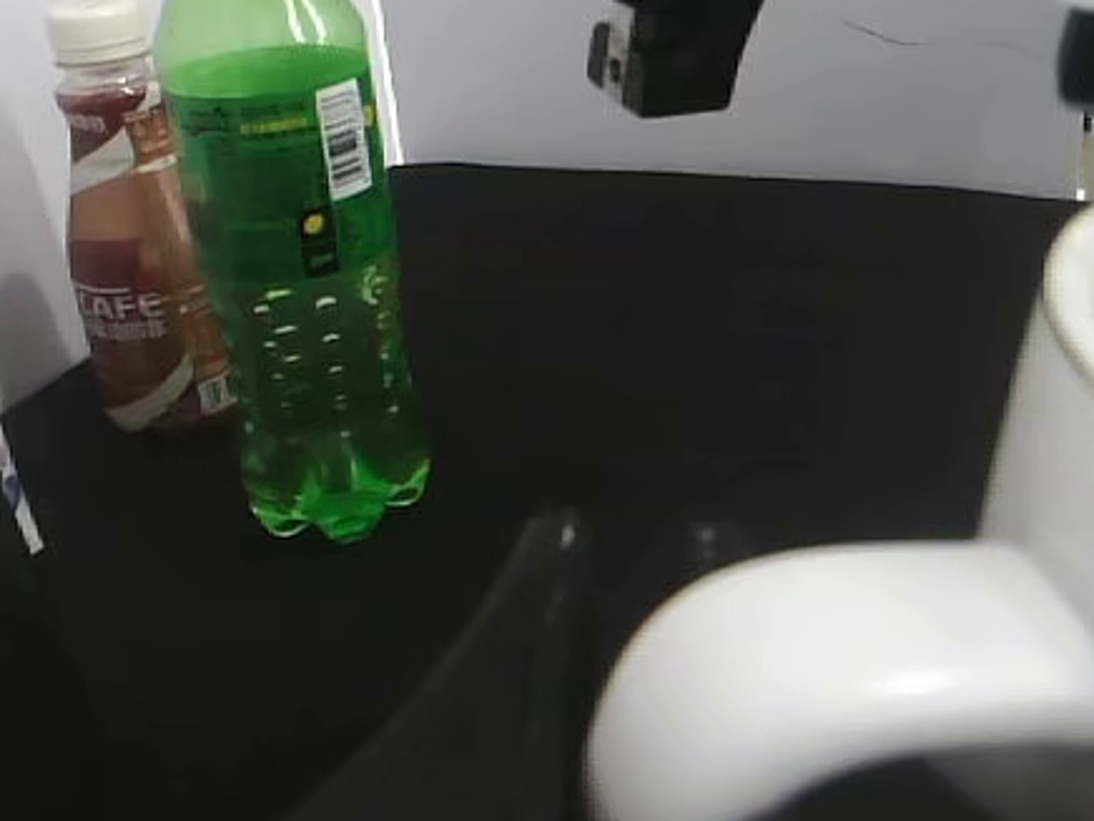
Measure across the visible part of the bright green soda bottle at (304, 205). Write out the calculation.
Physical span ~ 5.8 cm
Endpoints: (191, 226), (386, 191)
Span in pixels = sqrt((386 - 191)**2 + (226 - 191)**2) = 198 px
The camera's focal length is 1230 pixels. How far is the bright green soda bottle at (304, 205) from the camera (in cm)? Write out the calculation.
Depth = focal length * physical span / span in pixels = 1230 * 5.8 / 198 = 36.0 cm
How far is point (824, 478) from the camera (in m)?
0.42
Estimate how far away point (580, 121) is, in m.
0.74
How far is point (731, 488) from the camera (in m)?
0.42
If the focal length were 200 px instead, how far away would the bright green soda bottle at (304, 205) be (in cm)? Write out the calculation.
Depth = focal length * physical span / span in pixels = 200 * 5.8 / 198 = 5.9 cm
